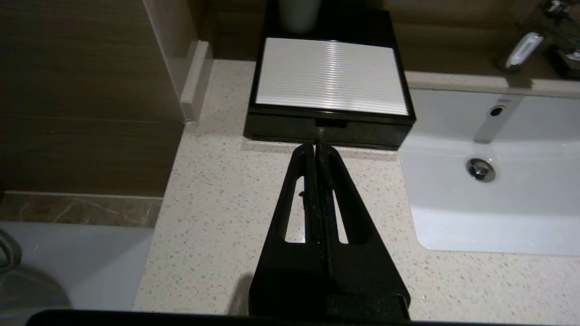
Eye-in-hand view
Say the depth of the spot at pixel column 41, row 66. 35.0 centimetres
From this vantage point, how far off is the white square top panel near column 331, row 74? 41.0 centimetres
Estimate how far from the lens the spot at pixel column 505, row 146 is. 61.6 centimetres
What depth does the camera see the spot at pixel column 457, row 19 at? 52.9 centimetres
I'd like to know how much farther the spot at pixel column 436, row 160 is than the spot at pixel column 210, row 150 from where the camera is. 18.5 centimetres
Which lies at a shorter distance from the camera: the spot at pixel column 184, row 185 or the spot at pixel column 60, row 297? The spot at pixel column 184, row 185
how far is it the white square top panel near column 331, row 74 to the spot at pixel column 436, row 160 32.7 centimetres
